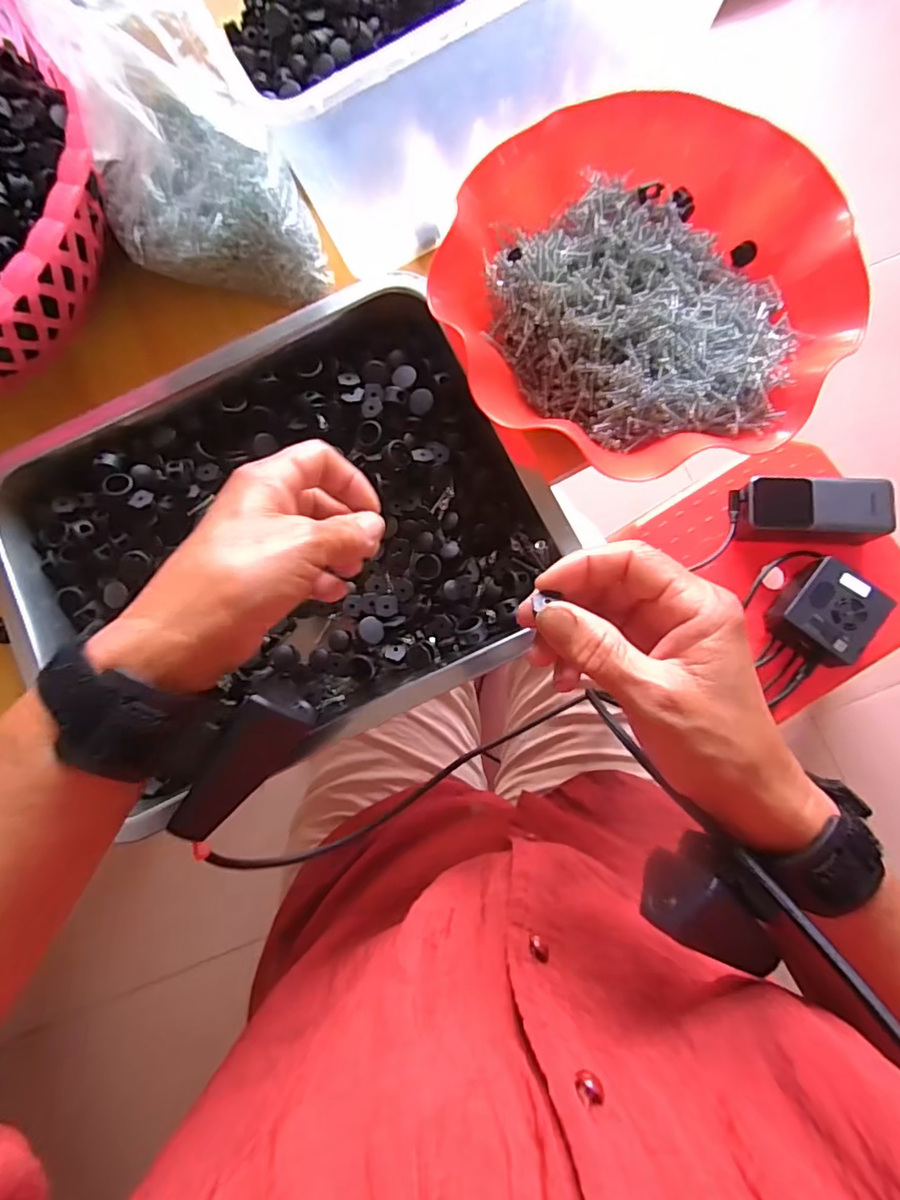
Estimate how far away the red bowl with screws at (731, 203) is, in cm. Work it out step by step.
Edges: (428, 287), (870, 287)
Real size ≈ 25.5 cm
Apparent size = 870 - 428 = 442 px
Focal length ≈ 560 px
Depth = focal length * real size / apparent size = 560 * 25.5 / 442 = 32.3 cm
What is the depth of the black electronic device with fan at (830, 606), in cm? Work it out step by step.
Edges: (786, 585), (870, 643)
Real size ≈ 9.4 cm
Apparent size = sqrt((870 - 786)^2 + (643 - 585)^2) = 102 px
Depth = focal length * real size / apparent size = 560 * 9.4 / 102 = 51.6 cm
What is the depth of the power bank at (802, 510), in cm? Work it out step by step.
Edges: (728, 507), (895, 512)
Real size ≈ 15.7 cm
Apparent size = sqrt((895 - 728)^2 + (512 - 507)^2) = 167 px
Depth = focal length * real size / apparent size = 560 * 15.7 / 167 = 52.6 cm
